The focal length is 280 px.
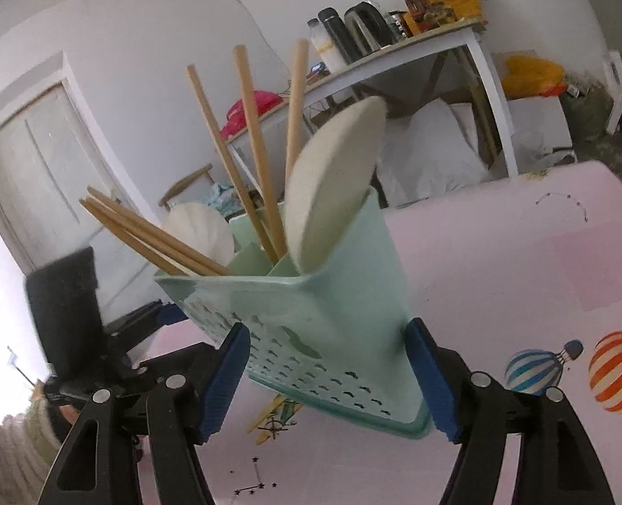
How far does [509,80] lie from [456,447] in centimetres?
175.6

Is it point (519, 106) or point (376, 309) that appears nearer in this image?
point (376, 309)

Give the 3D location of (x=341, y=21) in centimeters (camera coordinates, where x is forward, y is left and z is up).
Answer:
(62.6, -8.1, 70.2)

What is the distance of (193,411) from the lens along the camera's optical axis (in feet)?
0.213

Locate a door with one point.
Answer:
[43, 175]

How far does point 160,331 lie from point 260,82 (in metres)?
2.126

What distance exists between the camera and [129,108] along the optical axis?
1.266 metres

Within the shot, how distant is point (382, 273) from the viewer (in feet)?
0.337

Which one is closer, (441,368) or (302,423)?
(441,368)

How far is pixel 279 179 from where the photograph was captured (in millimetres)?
2040

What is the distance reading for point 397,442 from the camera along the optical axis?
0.461 feet

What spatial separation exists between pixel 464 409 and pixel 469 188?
341 mm

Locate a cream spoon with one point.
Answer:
[333,189]

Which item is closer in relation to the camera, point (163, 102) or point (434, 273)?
point (434, 273)

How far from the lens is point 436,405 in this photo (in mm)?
74

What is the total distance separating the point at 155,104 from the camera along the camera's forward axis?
4.549 feet

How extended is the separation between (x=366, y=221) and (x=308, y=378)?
99 millimetres

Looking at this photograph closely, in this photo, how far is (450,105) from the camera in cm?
104.4

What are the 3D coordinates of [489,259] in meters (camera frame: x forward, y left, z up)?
(0.220, -0.164, -0.006)
